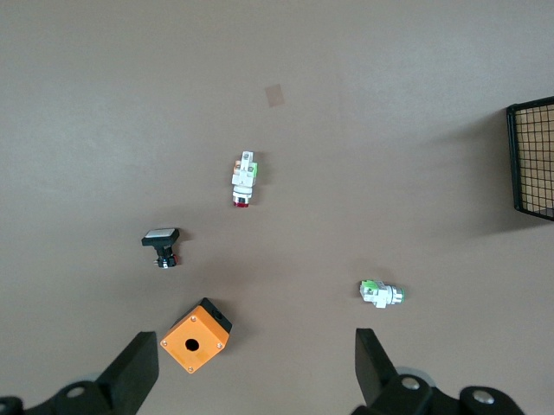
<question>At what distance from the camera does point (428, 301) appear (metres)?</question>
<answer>The depth is 0.547 m.</answer>
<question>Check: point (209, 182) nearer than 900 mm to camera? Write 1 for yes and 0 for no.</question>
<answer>1</answer>
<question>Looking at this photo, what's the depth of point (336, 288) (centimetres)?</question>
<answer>55.1 cm or so.</answer>
